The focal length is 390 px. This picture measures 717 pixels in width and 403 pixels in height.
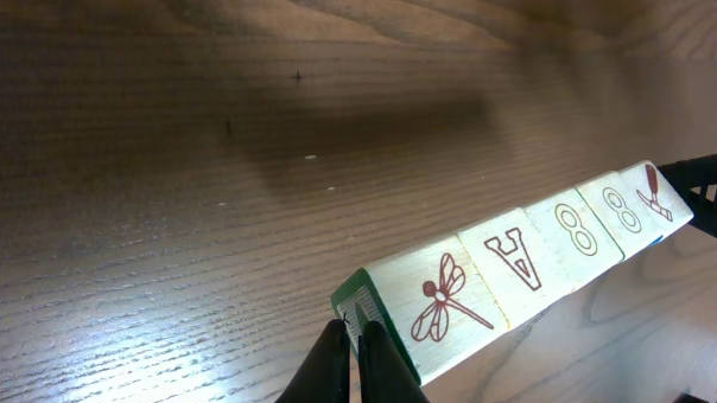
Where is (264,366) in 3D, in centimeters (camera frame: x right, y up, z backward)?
(-4.1, -7.3, -16.7)

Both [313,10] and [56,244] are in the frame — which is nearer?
[56,244]

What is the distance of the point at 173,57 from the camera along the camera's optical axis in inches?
5.61

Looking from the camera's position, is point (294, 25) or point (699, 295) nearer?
point (294, 25)

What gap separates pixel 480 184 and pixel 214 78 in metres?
0.162

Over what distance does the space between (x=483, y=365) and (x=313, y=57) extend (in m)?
0.214

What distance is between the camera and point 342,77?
0.596 feet

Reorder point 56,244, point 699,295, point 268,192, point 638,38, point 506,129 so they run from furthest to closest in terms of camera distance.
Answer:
1. point 699,295
2. point 638,38
3. point 506,129
4. point 268,192
5. point 56,244

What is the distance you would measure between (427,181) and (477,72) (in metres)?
0.077

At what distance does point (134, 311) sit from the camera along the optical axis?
13.9cm

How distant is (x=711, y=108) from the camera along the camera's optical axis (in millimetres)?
454

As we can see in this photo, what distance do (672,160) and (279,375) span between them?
1.465 ft

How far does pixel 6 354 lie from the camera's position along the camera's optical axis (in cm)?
12.0

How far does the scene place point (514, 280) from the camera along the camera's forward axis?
11.2 centimetres

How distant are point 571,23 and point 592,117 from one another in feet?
0.248

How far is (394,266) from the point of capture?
101 mm

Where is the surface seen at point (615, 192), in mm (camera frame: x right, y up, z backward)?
(101, 3, -151)

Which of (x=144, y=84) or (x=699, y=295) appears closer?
(x=144, y=84)

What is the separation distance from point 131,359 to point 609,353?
0.383 metres

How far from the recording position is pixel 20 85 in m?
0.119

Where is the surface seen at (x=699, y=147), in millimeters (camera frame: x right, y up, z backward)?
(392, 62, -441)

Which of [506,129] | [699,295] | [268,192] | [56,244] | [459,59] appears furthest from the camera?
[699,295]

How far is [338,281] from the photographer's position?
0.610 feet
